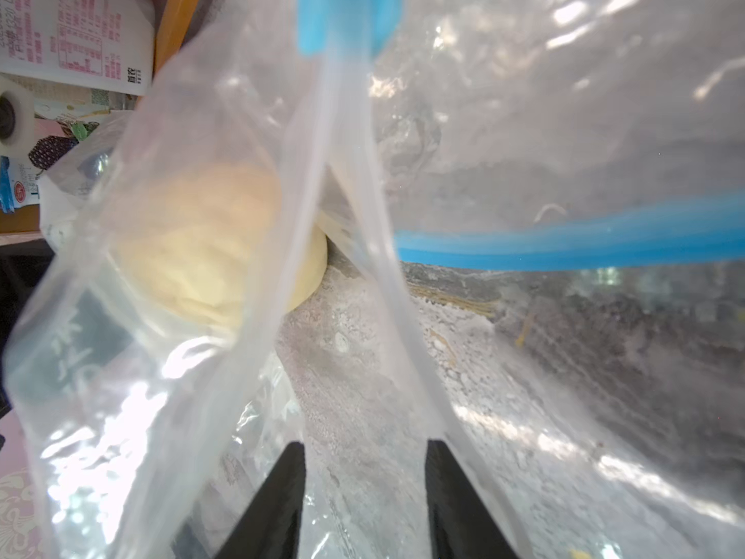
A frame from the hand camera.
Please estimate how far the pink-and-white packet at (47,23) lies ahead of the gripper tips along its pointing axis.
7.2 inches
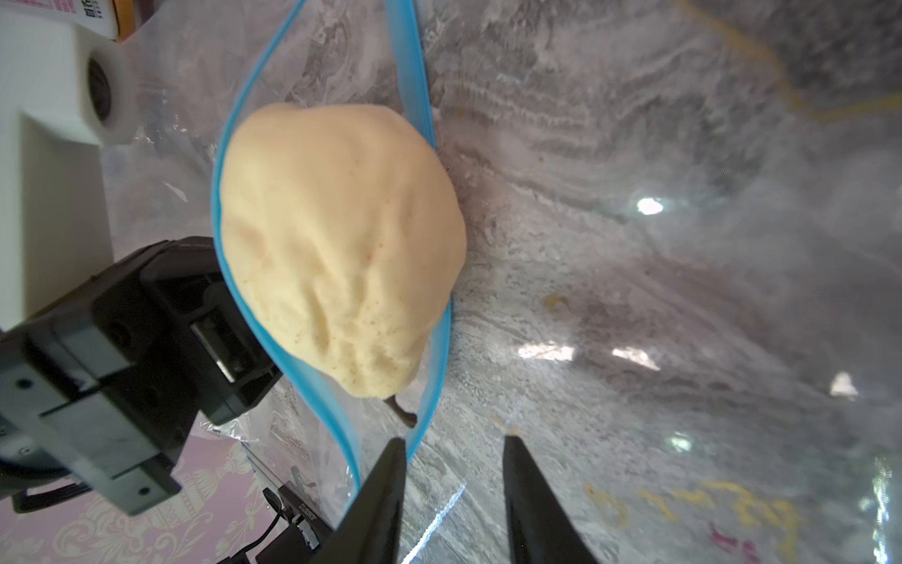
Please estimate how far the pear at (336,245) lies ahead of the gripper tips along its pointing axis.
0.3 inches
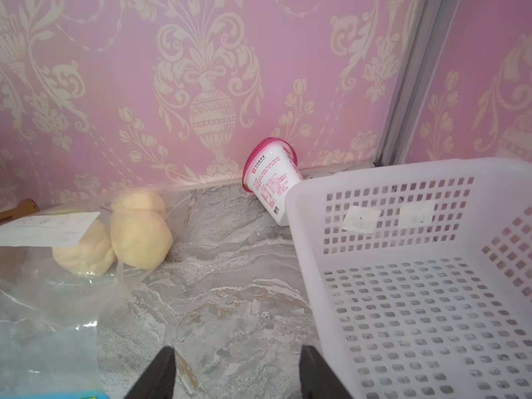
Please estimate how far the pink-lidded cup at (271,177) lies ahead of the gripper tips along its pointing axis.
11.3 inches
